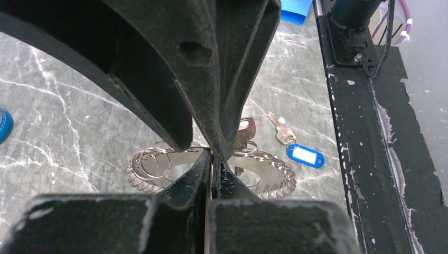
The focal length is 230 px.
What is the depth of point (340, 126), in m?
0.316
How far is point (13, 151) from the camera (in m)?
0.297
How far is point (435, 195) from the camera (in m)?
0.273
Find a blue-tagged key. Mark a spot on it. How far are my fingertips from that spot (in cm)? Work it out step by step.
Where the fingertips would meet: pixel (214, 155), depth ~ 14.9 cm
Blue-tagged key: pixel (300, 153), depth ~ 29.6 cm
Forward = object depth - fingertip depth = 29.6 - 14.9 = 14.7 cm
Right of the fingertips ~ 10.7 cm
Down from the fingertips ~ 1.5 cm
Total distance = sqrt(forward**2 + right**2 + down**2) = sqrt(14.7**2 + 10.7**2 + 1.5**2) = 18.2 cm
